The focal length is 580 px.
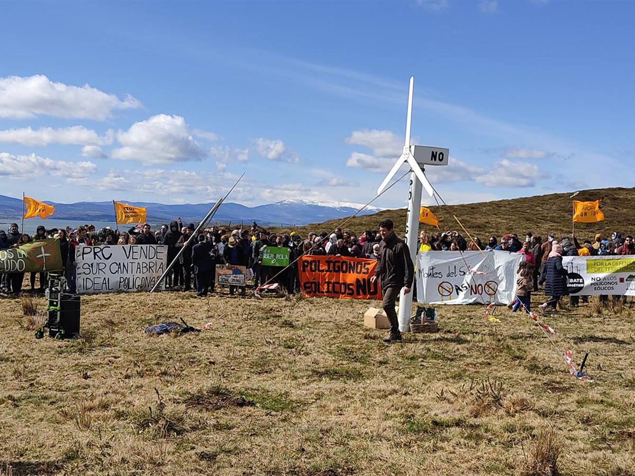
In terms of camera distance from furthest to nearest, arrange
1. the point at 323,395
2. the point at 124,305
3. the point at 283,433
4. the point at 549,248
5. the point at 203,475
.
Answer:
the point at 549,248
the point at 124,305
the point at 323,395
the point at 283,433
the point at 203,475

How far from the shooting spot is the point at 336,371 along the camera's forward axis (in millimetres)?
9203

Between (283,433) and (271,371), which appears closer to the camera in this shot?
(283,433)

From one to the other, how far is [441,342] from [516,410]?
166 inches

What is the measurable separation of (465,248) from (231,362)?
13067mm

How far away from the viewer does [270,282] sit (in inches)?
728

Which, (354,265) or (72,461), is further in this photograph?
(354,265)

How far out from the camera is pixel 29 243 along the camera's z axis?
17188mm

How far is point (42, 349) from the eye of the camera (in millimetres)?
10055

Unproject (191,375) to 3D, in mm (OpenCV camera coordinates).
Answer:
(-1902, 2086, 8773)

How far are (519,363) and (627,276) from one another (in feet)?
32.9

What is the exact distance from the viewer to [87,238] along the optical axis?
19.7 m

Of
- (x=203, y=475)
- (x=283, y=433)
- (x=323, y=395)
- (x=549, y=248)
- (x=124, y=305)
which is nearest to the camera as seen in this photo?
(x=203, y=475)

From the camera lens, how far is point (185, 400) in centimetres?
756

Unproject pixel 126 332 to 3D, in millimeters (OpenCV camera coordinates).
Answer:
(-3867, 1915, 11750)

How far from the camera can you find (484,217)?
5725 cm

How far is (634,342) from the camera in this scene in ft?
38.8

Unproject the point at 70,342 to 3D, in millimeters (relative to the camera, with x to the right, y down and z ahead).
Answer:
(-4518, 1913, 10609)

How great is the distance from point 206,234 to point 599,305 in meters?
12.0

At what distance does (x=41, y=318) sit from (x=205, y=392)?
6563 millimetres

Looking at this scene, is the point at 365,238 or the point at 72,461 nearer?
the point at 72,461

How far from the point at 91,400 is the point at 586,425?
19.9 feet

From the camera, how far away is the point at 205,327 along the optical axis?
487 inches
